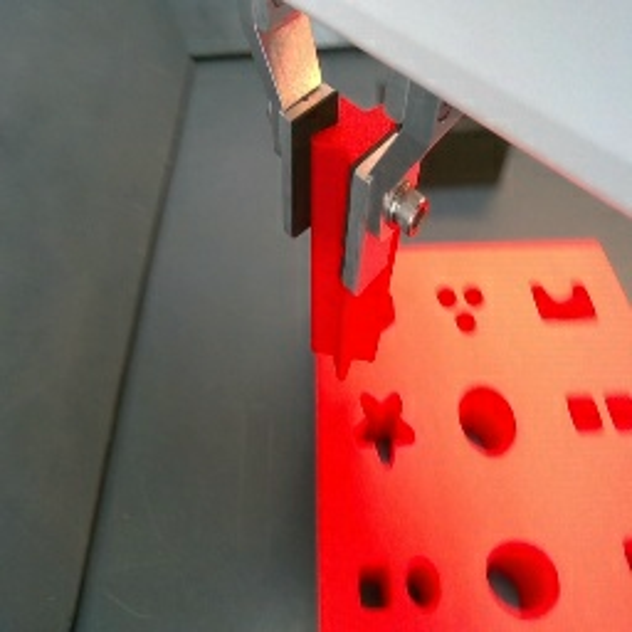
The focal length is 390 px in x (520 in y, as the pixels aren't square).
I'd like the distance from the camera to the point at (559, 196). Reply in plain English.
From the lens, the point at (559, 196) is about 40.0 cm away.
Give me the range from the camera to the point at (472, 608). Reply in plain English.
The point at (472, 608) sits 19.7 cm from the camera.
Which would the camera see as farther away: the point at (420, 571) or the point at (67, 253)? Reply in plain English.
Of the point at (420, 571) and the point at (67, 253), the one sitting further away is the point at (67, 253).
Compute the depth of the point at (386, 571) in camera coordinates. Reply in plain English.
The point at (386, 571) appears at a camera distance of 21.1 cm.
